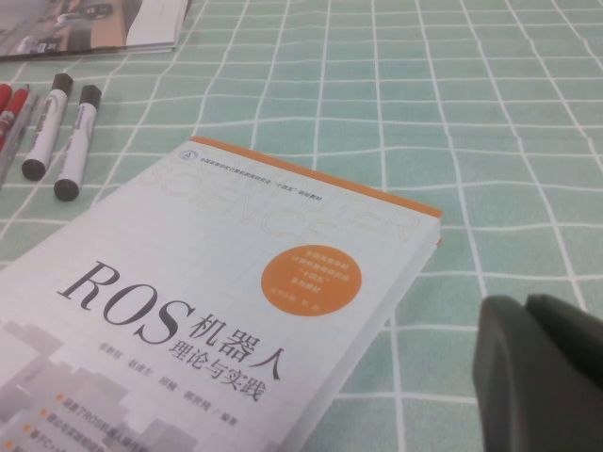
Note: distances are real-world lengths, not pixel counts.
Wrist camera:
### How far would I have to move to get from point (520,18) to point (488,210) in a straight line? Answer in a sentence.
It's about 34.0 cm.

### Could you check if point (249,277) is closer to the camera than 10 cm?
No

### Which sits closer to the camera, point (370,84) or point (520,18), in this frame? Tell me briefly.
Point (370,84), by the look of it.

